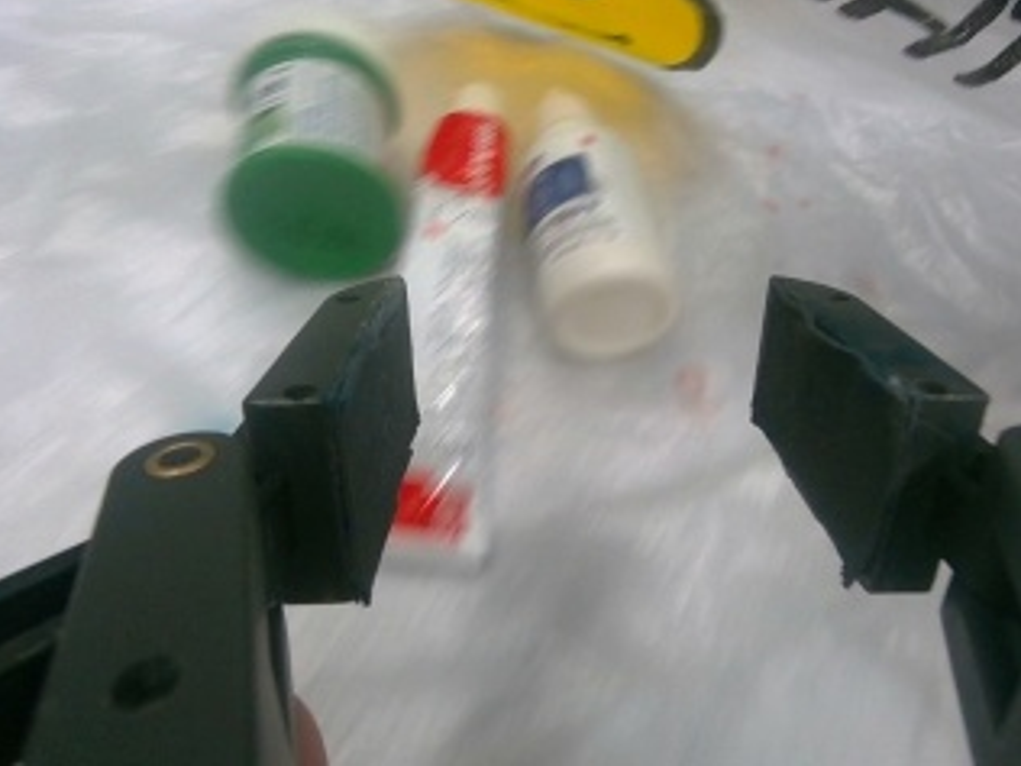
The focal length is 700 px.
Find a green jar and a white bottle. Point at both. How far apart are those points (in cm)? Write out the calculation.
Green jar: pixel (315, 198), depth ≈ 15.3 cm
White bottle: pixel (602, 279), depth ≈ 16.5 cm
Difference in the image plane ≈ 6.6 cm
Depth difference = 16.5 - 15.3 = 1.2 cm
Straight-line distance = √(difference in the image plane² + depth difference²) = √(6.6² + 1.2²) = 6.7 cm
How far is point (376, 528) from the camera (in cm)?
9.0
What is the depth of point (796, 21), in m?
0.271
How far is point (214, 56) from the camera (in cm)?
21.1
